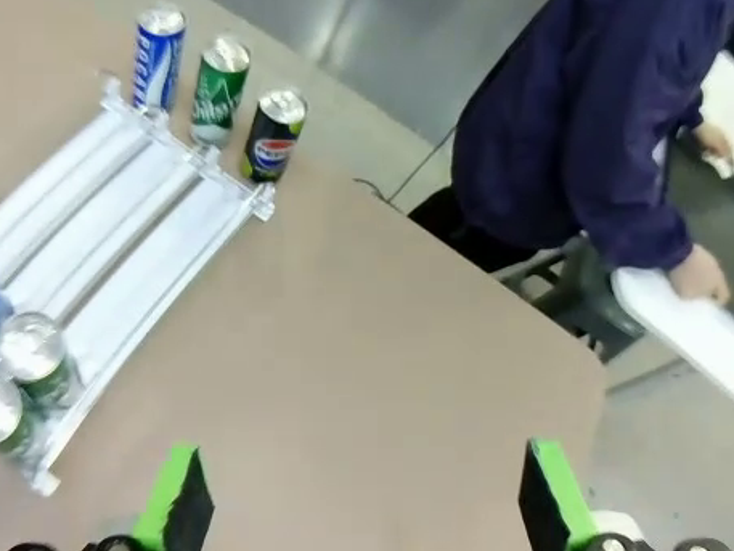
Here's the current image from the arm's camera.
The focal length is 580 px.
the spot at pixel (x=721, y=13) further than 300mm from cam
Yes or no?

Yes.

Which is farther from the spot the photo was taken from, the spot at pixel (x=222, y=320) or the spot at pixel (x=444, y=8)?

The spot at pixel (x=444, y=8).

Is it the case that the spot at pixel (x=370, y=23) is closer to the camera than the spot at pixel (x=158, y=283)? Yes or no?

No.

The spot at pixel (x=428, y=161) — depth?

2037mm.

Is the spot at pixel (x=40, y=342) nearer than 520mm to the camera or not? Yes or no?

Yes.

